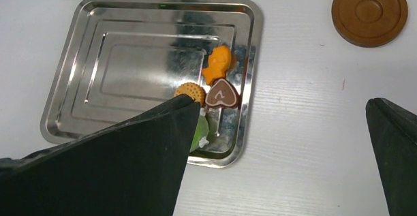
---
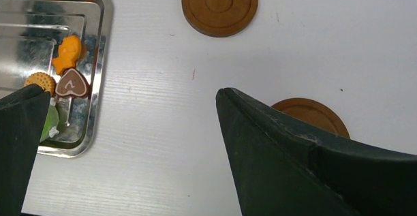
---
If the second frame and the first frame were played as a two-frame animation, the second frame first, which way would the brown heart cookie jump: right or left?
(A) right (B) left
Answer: A
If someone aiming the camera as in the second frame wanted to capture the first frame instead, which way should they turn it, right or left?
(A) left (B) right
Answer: A
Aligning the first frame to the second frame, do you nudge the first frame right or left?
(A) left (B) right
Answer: A
